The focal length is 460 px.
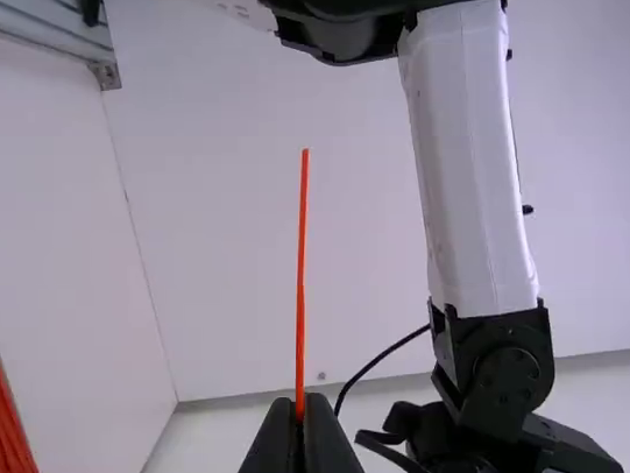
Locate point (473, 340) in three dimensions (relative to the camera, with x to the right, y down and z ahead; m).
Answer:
(0.095, 0.063, 0.277)

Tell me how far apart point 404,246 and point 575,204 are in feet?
1.01

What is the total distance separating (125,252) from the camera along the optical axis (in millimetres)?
786

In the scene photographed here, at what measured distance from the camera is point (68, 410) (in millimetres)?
560

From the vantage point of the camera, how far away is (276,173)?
81.5 cm

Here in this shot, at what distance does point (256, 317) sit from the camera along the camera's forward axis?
0.88 m

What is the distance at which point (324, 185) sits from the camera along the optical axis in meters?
0.82

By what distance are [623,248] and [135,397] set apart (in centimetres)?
90.2

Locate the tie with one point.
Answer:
(301,284)

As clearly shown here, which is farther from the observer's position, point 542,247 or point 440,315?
point 542,247

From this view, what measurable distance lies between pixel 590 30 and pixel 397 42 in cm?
64.4

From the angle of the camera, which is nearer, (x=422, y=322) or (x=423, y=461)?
(x=423, y=461)

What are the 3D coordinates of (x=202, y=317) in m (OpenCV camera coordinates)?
(-0.219, 0.157, 0.874)

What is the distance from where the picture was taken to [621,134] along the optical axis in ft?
2.63

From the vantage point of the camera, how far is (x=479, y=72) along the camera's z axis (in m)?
0.26

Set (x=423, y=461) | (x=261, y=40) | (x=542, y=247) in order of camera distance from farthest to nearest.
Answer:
(x=542, y=247), (x=261, y=40), (x=423, y=461)

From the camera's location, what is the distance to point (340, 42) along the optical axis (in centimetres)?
29.4

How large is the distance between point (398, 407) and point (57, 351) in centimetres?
45.2
